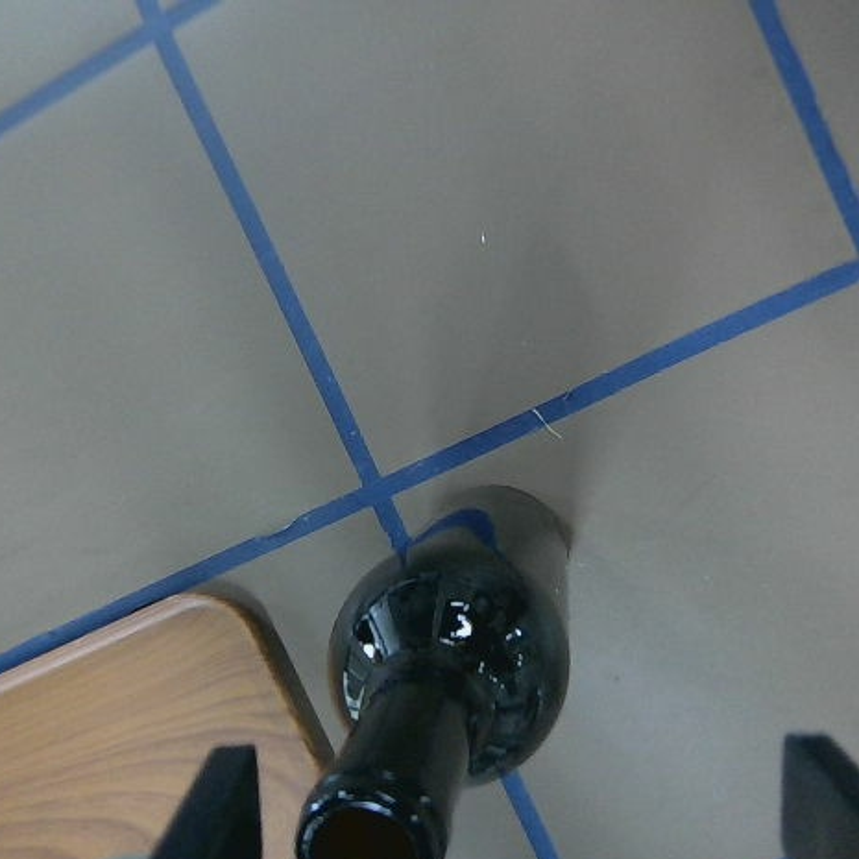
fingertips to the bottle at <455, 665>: 69 millimeters
